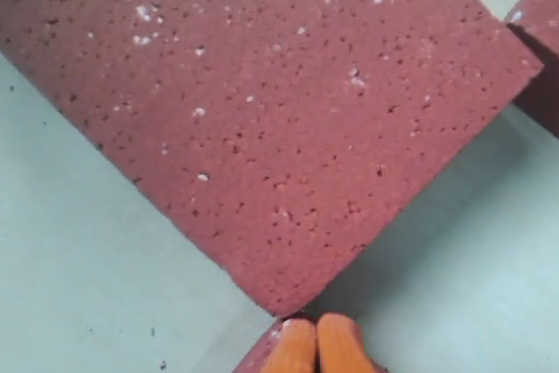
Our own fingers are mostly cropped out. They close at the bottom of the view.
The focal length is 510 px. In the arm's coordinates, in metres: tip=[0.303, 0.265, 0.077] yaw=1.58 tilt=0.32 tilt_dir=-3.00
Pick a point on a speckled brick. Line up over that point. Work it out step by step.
Speckled brick: pixel (280, 124)
Where the gripper would land: (325, 289)
Offset right in the image: about -0.015 m
Offset up in the image: about 0.061 m
Image right, in the arm's axes = (cos(yaw), sin(yaw)) = (cos(1.58), sin(1.58)) = (-0.009, 1.000)
Image up, in the arm's axes = (-sin(yaw), cos(yaw)) = (-1.000, -0.009)
Move = offset right * image right + offset up * image up = -0.015 * (-0.009, 1.000) + 0.061 * (-1.000, -0.009) = (-0.061, -0.016) m
Goal = tip + move = (0.303, 0.265) + (-0.061, -0.016) = (0.242, 0.249) m
Length of the move = sqrt((-0.061)^2 + (-0.016)^2) = 0.063 m
Already lined up (within 0.02 m)? 0.063 >= 0.02, so no
